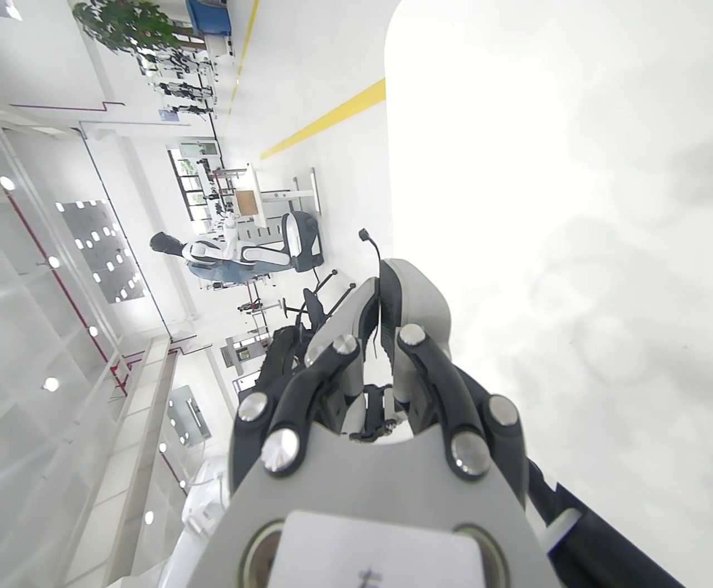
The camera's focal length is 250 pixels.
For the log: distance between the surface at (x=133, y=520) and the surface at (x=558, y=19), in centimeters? Approximately 638.1 cm.
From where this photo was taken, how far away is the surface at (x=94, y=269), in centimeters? About 499.4 cm from the camera.
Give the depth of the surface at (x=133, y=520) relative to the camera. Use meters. Estimated at 3.638 m.
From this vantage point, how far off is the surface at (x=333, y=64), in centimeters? 175.9 cm, roughly.
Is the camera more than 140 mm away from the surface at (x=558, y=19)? Yes.
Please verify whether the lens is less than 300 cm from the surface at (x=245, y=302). No.
